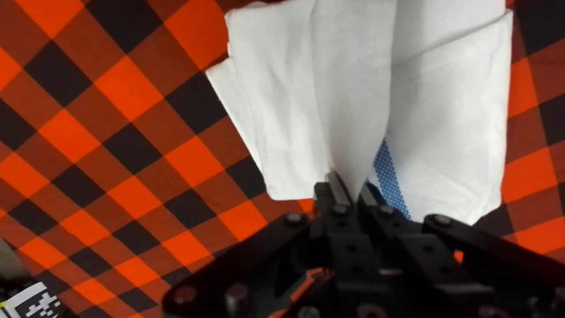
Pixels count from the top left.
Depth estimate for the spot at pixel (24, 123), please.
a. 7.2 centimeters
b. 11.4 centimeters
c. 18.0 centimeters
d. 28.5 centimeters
d
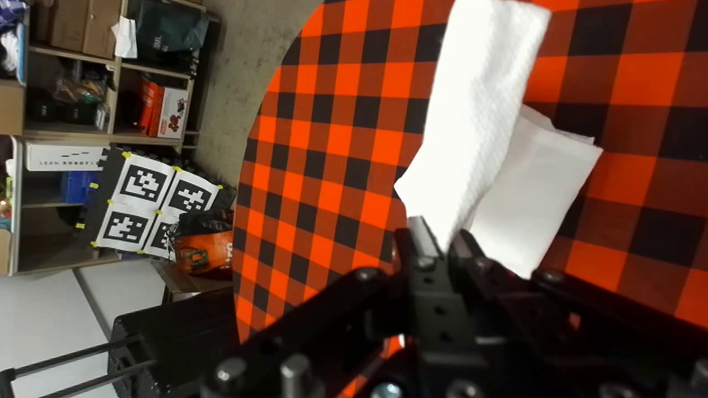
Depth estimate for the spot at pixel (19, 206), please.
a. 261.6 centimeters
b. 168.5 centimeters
b
